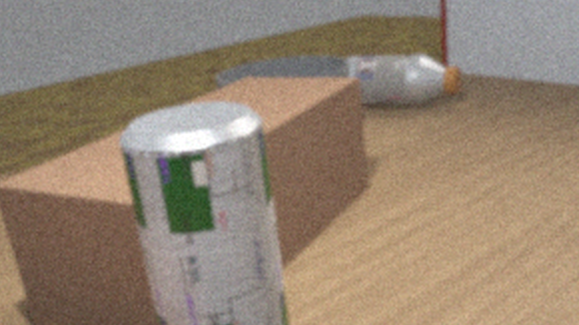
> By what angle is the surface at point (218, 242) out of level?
90 deg
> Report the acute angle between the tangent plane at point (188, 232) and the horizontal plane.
90 deg
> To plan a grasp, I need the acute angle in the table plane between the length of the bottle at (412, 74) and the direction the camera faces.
62 deg
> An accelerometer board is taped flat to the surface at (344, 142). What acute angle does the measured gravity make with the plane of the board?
0 deg
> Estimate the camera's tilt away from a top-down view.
71 deg
